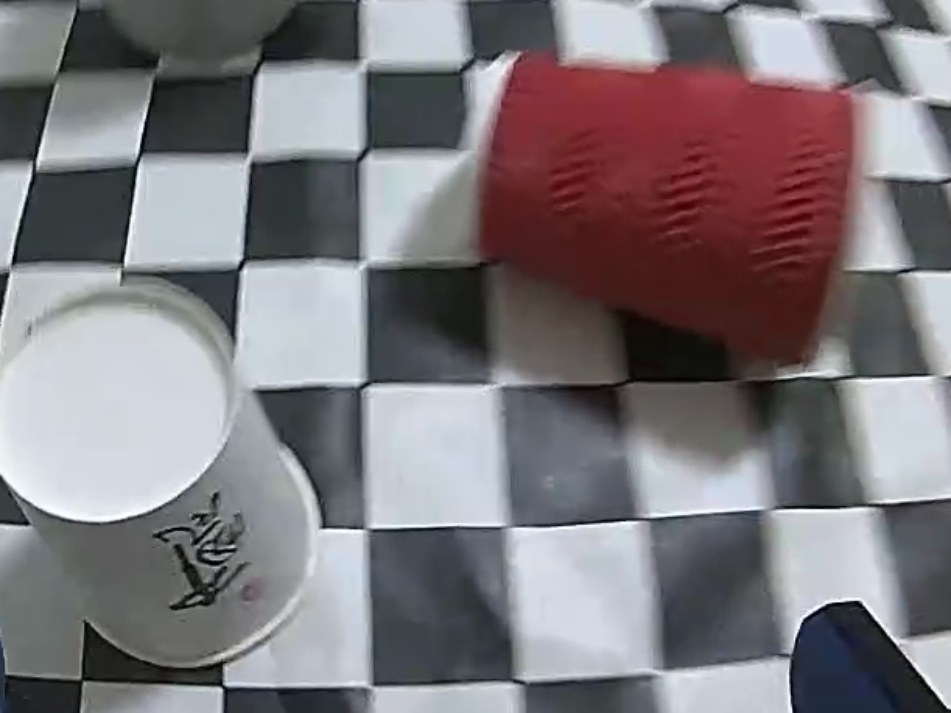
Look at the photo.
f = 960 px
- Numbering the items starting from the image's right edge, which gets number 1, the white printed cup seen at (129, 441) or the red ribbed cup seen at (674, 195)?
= the red ribbed cup
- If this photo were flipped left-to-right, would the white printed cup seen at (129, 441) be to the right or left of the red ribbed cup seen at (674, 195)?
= right
